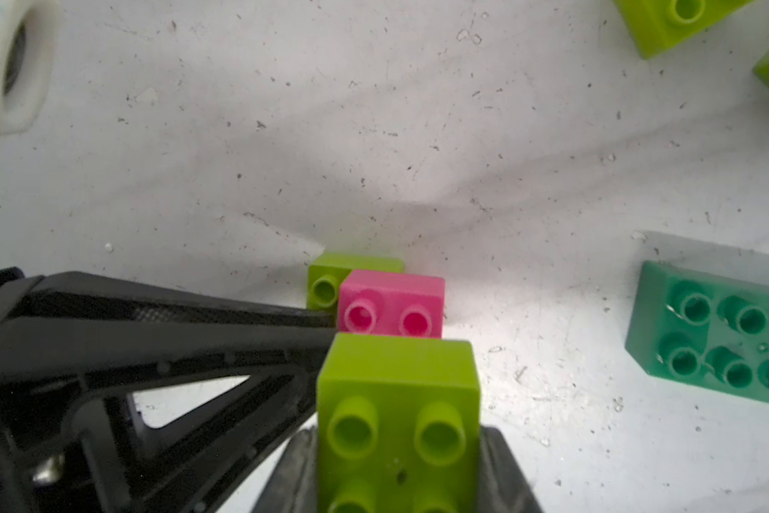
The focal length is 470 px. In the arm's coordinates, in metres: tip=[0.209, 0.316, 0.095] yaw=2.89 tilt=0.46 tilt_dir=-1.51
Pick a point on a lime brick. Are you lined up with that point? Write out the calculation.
Lime brick: at (396, 386)
Where the gripper would land: (405, 453)
Error right in the picture ≈ -0.001 m
Error up in the picture ≈ 0.015 m
Picture right, in the arm's axes = (cos(yaw), sin(yaw)) = (cos(2.89), sin(2.89)) = (-0.969, 0.249)
Picture up, in the arm's axes = (-sin(yaw), cos(yaw)) = (-0.249, -0.969)
Move = error right × picture right + error up × picture up = -0.001 × (-0.969, 0.249) + 0.015 × (-0.249, -0.969) = (-0.003, -0.015) m
Goal = tip + move = (0.209, 0.316) + (-0.003, -0.015) = (0.206, 0.301) m
Length of the move = √((-0.003)² + (-0.015)²) = 0.015 m
Lined up (within 0.02 m)? 0.015 < 0.02, so yes
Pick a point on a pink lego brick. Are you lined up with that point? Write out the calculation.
Pink lego brick: at (386, 303)
Where the gripper would land: (405, 453)
Error right in the picture ≈ -0.012 m
Error up in the picture ≈ 0.018 m
Picture right, in the arm's axes = (cos(yaw), sin(yaw)) = (cos(2.89), sin(2.89)) = (-0.969, 0.249)
Picture up, in the arm's axes = (-sin(yaw), cos(yaw)) = (-0.249, -0.969)
Move = error right × picture right + error up × picture up = -0.012 × (-0.969, 0.249) + 0.018 × (-0.249, -0.969) = (0.007, -0.020) m
Goal = tip + move = (0.209, 0.316) + (0.007, -0.020) = (0.216, 0.296) m
Length of the move = √(0.007² + (-0.020)²) = 0.021 m
Lined up (within 0.02 m)? 0.021 ≥ 0.02, so no
